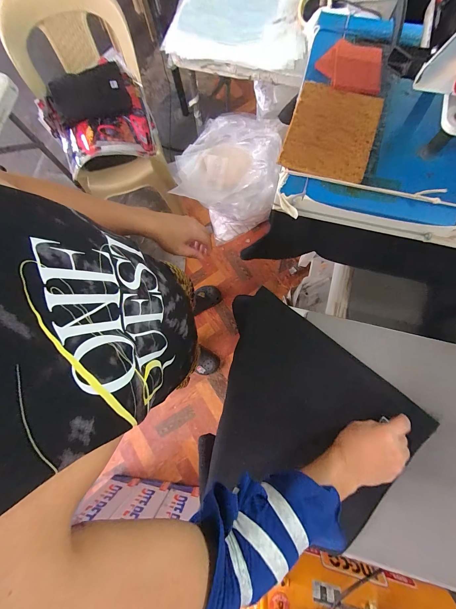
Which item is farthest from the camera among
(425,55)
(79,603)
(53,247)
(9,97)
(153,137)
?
(153,137)

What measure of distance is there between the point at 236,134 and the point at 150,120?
393 mm

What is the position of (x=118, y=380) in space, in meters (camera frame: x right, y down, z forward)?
(-0.105, 0.073, 0.245)

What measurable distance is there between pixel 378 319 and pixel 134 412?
0.541 metres

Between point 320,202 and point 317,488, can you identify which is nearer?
point 317,488

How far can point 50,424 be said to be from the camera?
0.177 meters

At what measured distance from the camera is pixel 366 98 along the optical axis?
17.19 inches

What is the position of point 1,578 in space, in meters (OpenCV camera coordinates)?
(-0.124, 0.150, 0.140)

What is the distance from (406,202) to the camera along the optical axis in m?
0.400

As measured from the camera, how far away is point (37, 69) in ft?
3.238

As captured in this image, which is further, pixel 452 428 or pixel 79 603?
pixel 452 428

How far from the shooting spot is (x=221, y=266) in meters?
1.502

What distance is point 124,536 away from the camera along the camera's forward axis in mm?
218

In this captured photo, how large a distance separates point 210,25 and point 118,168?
0.616 m

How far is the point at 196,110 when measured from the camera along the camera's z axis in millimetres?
1085

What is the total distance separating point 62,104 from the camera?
103.3 cm

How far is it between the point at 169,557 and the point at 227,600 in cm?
8.5

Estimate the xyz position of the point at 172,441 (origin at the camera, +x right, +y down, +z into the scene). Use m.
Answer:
(-0.295, 0.724, 1.348)

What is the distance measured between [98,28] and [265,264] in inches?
47.47

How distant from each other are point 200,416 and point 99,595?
48.56 inches

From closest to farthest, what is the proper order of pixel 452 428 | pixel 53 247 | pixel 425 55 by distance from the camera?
pixel 53 247 < pixel 425 55 < pixel 452 428

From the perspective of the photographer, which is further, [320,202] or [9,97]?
[9,97]

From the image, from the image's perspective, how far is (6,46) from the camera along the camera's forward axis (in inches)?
36.97
